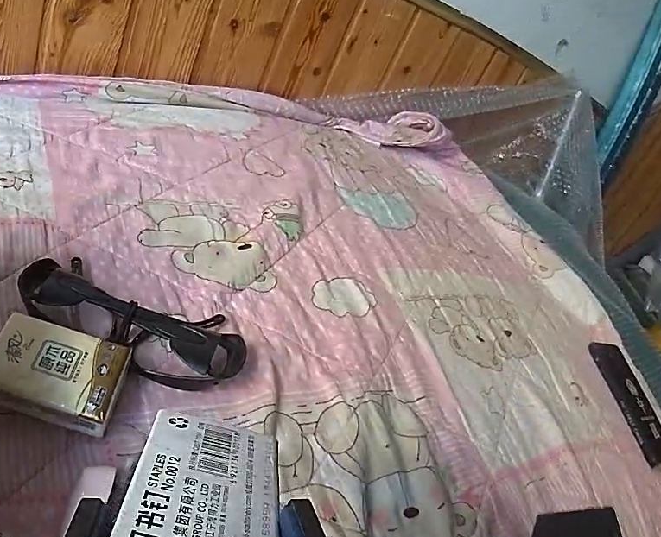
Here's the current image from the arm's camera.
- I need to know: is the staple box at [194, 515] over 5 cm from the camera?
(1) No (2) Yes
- (2)
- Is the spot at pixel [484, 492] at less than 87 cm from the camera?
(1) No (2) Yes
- (2)
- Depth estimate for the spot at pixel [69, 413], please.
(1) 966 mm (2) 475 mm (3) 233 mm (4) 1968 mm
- (3)
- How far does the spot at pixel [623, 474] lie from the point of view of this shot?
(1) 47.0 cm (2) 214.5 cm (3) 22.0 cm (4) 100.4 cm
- (1)
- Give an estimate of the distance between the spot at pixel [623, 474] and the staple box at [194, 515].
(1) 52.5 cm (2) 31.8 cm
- (1)
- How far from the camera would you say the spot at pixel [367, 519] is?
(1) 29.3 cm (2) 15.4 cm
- (1)
